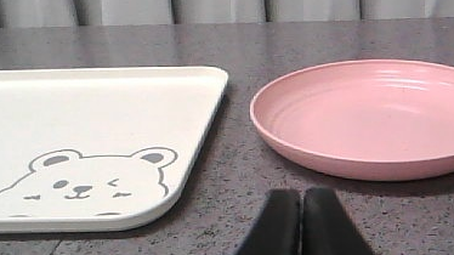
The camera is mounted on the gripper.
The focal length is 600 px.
What's the fingertip-to-target distance if the target is the pink plate at (384, 115), in cm? Just the number.
37.2
